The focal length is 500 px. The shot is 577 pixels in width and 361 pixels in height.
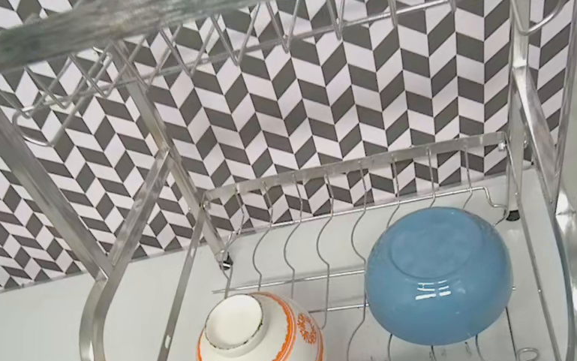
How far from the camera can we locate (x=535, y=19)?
0.489m

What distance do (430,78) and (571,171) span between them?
0.842 feet

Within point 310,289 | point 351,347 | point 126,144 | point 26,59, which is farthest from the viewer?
point 126,144

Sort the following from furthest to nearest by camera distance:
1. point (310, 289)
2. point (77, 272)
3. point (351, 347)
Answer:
point (77, 272) → point (310, 289) → point (351, 347)

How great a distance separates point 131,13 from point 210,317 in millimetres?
238

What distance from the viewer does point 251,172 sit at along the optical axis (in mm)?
579

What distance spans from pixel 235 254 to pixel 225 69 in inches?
7.32

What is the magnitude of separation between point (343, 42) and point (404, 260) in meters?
0.216

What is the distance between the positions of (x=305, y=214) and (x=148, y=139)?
191 mm

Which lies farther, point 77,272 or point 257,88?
point 77,272

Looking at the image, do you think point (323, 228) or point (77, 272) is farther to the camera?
point (77, 272)

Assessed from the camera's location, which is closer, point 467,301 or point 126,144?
point 467,301

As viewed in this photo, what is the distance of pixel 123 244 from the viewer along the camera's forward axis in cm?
37.7

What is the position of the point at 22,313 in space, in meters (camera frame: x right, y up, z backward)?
(-0.336, -0.158, -0.607)

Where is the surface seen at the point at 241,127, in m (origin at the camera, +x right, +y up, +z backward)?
(-0.049, 0.046, -0.551)

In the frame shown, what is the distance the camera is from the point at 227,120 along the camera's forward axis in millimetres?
545

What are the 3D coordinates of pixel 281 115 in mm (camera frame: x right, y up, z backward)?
(-6, 57, -542)

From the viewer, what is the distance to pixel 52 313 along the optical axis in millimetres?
592

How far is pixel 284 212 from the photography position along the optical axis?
0.599 m

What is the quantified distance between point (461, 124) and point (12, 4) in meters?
0.434

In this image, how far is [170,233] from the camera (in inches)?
24.38

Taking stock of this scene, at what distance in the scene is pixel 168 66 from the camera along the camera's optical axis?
1.690 feet

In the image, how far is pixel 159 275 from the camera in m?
0.587
